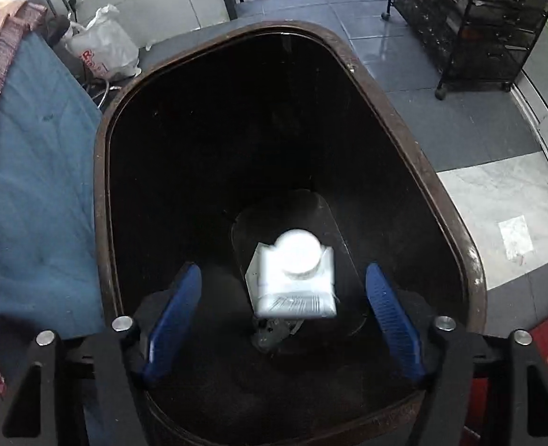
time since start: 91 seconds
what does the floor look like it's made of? it looks like hard tiles, maybe stone or ceramic.
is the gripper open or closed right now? it's open, with a wide gap between the two fingers.
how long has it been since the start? 91 seconds
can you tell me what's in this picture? a gripper with blue pads is held over a deep dark bin that has a white bottle-like thing in the bottom, with a tiled floor around it.
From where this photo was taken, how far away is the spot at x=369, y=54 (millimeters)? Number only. 858
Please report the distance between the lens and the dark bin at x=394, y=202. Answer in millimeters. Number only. 189
